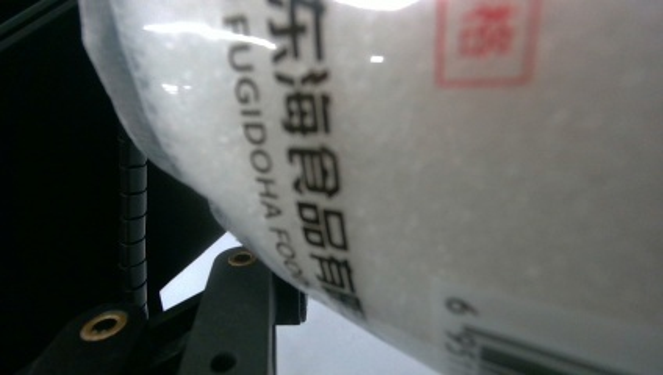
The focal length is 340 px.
depth to the spot at 324,346 ... 9.7 inches.
depth to the spot at 213,253 ... 15.6 inches.
depth to the spot at 301,339 ... 10.3 inches.
depth to the spot at 283,335 ... 10.7 inches.
